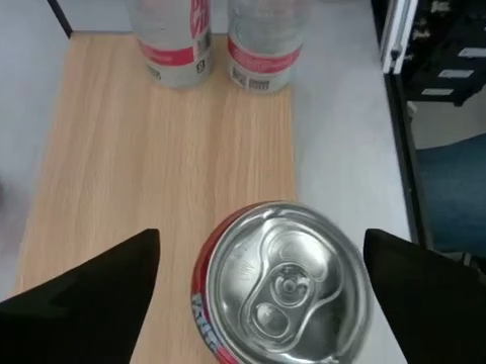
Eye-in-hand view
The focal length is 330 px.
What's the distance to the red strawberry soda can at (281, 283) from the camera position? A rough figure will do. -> 4 inches
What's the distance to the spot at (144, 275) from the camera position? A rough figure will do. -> 4 inches
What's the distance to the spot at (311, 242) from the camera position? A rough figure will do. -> 5 inches
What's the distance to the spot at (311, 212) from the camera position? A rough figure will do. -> 5 inches
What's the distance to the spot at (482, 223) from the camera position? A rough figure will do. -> 15 inches
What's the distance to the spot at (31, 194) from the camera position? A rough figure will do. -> 11 inches
